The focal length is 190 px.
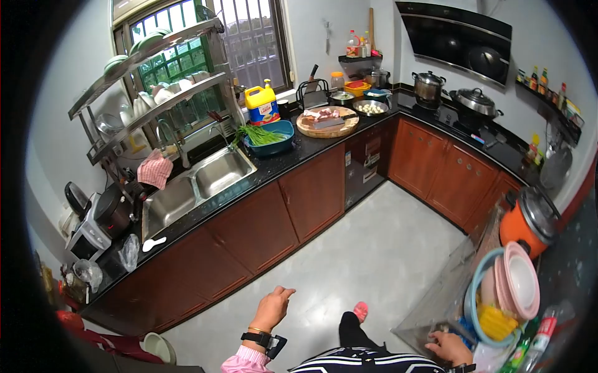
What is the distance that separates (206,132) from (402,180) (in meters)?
1.607

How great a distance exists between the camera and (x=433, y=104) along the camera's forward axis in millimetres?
1230

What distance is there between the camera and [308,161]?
100.6cm

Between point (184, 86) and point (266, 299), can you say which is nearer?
point (266, 299)

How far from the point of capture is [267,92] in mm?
1079

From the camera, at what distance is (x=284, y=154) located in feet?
3.256

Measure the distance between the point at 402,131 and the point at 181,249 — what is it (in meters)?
1.677

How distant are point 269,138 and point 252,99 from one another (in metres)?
0.305

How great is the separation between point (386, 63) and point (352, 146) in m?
1.096

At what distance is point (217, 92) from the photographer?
3.321ft

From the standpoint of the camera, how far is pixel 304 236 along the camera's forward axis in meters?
1.352

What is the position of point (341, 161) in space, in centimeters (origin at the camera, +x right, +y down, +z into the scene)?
(14.0, -14.0, 117.7)

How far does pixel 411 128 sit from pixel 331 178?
0.746m

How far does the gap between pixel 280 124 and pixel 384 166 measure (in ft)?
3.492

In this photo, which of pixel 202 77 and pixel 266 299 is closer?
pixel 266 299

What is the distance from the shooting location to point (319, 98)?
133.6 centimetres

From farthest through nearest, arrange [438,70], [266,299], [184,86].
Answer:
1. [438,70]
2. [184,86]
3. [266,299]

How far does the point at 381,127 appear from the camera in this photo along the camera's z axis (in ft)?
4.137

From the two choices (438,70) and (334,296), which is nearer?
(334,296)

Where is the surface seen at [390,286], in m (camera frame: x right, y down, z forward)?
(0.488, 0.693, 1.099)

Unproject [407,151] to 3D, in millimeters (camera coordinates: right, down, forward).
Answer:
(726, -264, 1428)

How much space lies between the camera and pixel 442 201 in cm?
131.0

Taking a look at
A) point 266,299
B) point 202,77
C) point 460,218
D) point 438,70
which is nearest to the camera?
point 266,299
